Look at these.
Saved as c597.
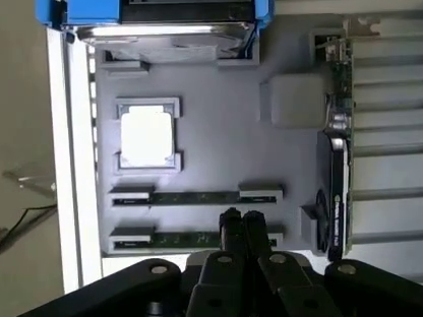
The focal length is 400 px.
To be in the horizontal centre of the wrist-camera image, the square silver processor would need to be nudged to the right.
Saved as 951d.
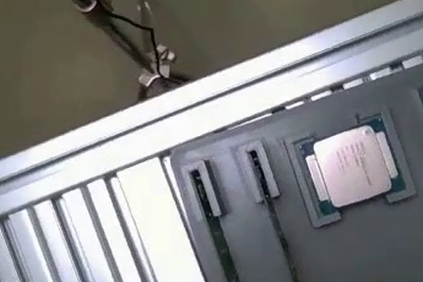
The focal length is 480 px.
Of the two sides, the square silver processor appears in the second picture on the right.
